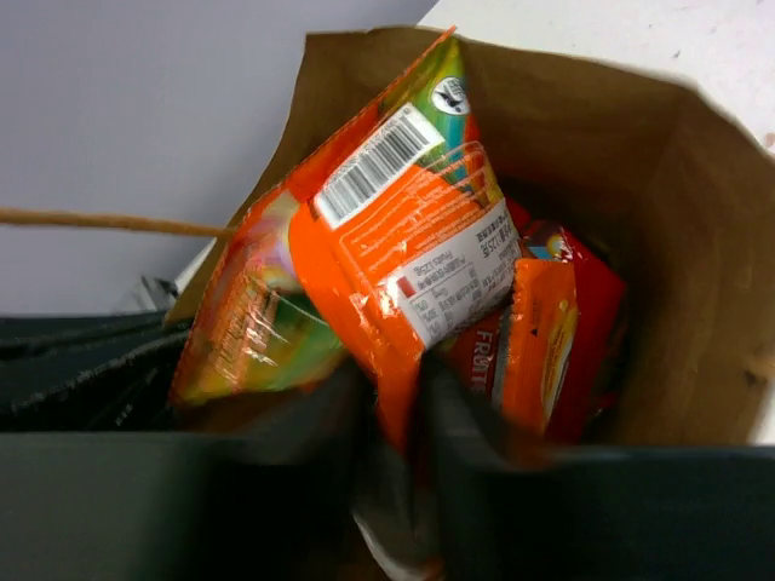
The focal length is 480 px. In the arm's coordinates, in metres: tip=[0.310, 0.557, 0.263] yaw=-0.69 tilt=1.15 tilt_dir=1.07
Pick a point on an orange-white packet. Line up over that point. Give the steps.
Orange-white packet: at (545, 309)
Going straight down, the gripper lands at: (392, 355)
Gap right in the image ≈ 0.047 m
Gap up in the image ≈ 0.010 m
Image right, in the arm's axes = (cos(yaw), sin(yaw)) = (cos(-0.69), sin(-0.69)) = (0.771, -0.637)
Image up, in the arm's axes = (-sin(yaw), cos(yaw)) = (0.637, 0.771)
Move = gap right · image right + gap up · image up = 0.047 · (0.771, -0.637) + 0.010 · (0.637, 0.771) = (0.043, -0.022) m
New position = tip + move = (0.310, 0.557) + (0.043, -0.022) = (0.353, 0.535) m
Length of the move = √(0.043² + (-0.022)²) = 0.048 m
Lined up to begin with (within 0.02 m)? 0.048 ≥ 0.02, so no
